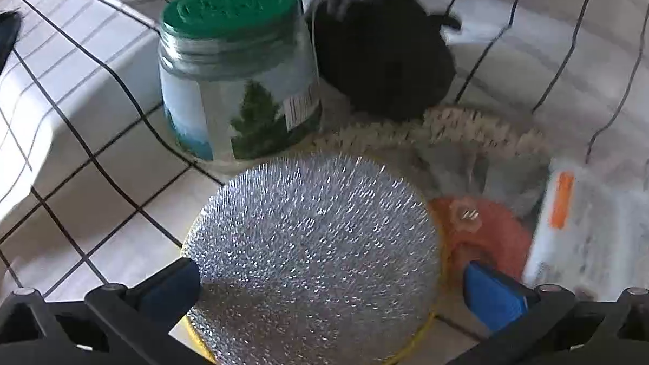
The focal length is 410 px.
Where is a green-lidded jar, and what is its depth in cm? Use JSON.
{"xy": [238, 71], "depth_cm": 16.1}
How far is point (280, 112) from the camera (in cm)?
17.9
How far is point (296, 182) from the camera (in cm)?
13.9
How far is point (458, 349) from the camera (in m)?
0.143
